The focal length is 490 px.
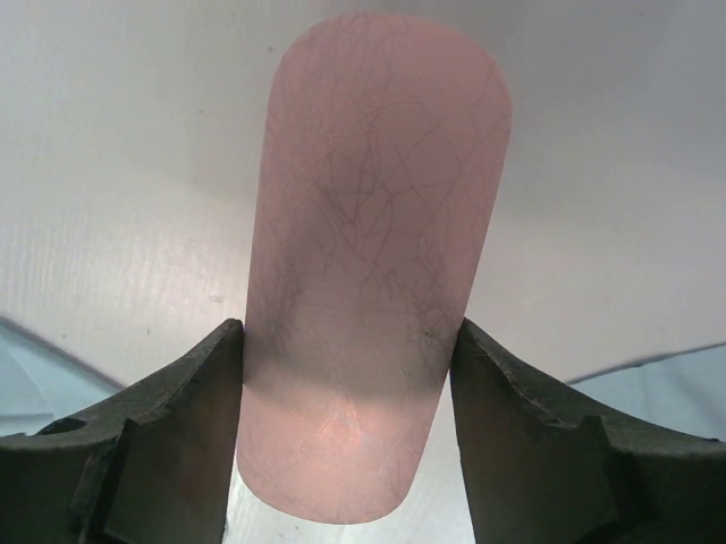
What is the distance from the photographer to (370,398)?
132mm

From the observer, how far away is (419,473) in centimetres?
23.4

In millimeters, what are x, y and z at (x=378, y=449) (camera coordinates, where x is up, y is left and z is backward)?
(-50, -4, -138)

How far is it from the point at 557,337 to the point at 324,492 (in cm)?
11.9

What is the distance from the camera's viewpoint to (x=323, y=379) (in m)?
0.129

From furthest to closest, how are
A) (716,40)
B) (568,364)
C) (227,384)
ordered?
(568,364)
(716,40)
(227,384)

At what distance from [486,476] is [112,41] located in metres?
0.177

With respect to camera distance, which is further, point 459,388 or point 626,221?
point 626,221

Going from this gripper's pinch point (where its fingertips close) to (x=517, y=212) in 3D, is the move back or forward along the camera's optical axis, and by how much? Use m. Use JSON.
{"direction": "forward", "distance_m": 0.035}

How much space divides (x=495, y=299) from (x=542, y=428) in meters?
0.126

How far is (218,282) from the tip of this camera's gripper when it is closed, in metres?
0.074

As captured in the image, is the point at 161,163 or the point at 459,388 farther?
the point at 161,163

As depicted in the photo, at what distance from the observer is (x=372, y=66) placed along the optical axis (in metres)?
0.109

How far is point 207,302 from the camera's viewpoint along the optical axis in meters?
0.200

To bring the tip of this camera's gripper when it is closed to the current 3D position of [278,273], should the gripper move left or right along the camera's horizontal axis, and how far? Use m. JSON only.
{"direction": "left", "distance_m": 0.018}

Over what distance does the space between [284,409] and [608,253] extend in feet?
0.452

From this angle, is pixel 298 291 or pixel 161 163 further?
pixel 161 163

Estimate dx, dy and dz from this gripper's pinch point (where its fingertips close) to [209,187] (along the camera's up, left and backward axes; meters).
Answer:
(0.049, 0.054, -0.033)

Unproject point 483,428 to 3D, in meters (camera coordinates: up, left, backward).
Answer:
(-0.035, -0.027, -0.110)

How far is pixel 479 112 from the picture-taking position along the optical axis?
120mm

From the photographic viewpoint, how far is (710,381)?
21.0cm

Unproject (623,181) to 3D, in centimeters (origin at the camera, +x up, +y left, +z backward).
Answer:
(3.3, -9.6, -18.0)

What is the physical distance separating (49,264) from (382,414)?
0.500 ft

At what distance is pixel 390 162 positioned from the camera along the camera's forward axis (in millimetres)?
114

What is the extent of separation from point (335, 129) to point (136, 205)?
0.109 meters

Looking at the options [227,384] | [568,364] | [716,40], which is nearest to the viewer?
[227,384]

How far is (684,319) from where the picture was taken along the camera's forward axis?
0.201m
